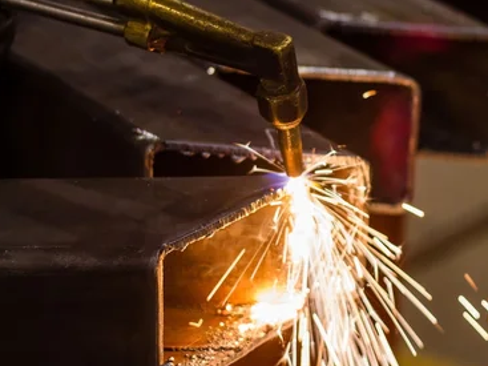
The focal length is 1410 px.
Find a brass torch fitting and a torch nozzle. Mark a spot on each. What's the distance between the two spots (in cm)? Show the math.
Brass torch fitting: at (224, 51), depth ≈ 70.8 cm
Torch nozzle: at (291, 151), depth ≈ 74.3 cm
Offset in the image plane ≈ 6.0 cm
Depth offset = 74.3 - 70.8 = 3.5 cm
Straight-line distance = √(offset in the image plane² + depth offset²) = √(6.0² + 3.5²) = 6.9 cm
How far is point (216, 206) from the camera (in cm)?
70.8
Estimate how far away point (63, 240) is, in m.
0.68
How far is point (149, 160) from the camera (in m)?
0.81
